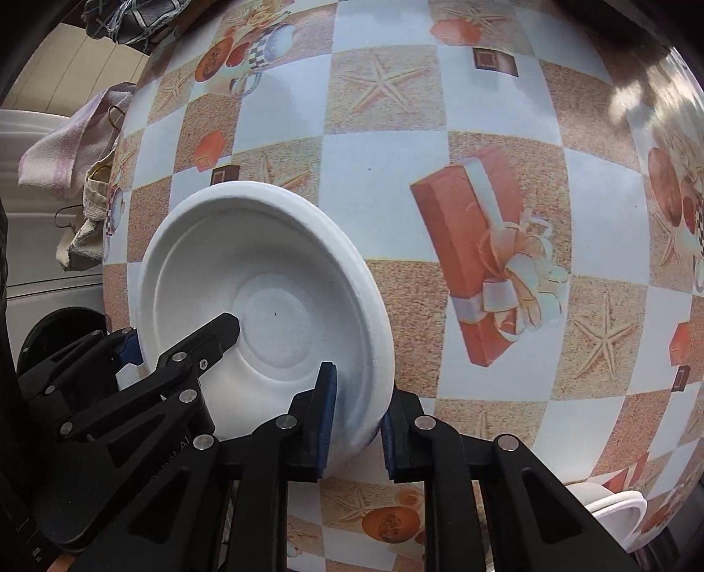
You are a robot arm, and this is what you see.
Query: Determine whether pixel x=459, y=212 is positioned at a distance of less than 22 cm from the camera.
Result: yes
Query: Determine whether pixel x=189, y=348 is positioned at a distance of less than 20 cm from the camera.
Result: yes
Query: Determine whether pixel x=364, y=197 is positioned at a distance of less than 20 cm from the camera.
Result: yes
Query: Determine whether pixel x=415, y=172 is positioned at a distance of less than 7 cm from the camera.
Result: no
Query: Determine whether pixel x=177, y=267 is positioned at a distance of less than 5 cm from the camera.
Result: no
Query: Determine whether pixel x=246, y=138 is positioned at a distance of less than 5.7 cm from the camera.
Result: no
